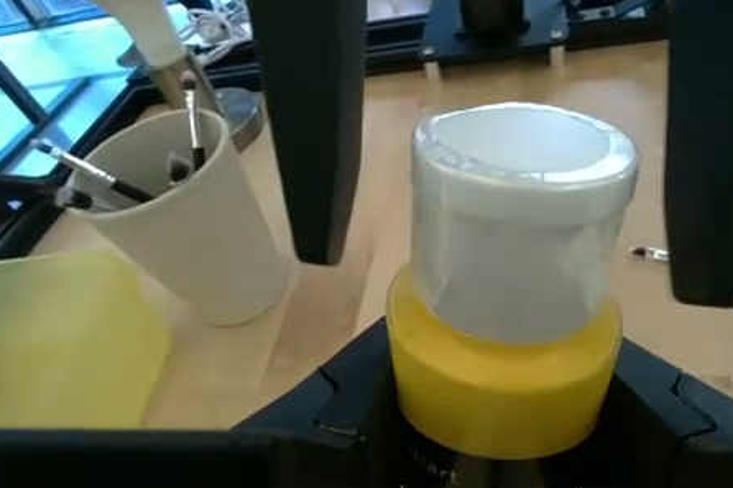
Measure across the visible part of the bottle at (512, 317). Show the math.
True size: about 3.2 cm
Opposite edges: (389, 306), (620, 328)
Size in the image = sqrt((620 - 389)^2 + (328 - 306)^2) = 232 px
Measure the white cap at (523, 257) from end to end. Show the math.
True size: about 3.1 cm
Opposite edges: (522, 342), (525, 104)
Size in the image = sqrt((525 - 522)^2 + (342 - 104)^2) = 238 px
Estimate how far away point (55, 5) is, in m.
3.15
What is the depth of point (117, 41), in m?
3.01
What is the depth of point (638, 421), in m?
0.07
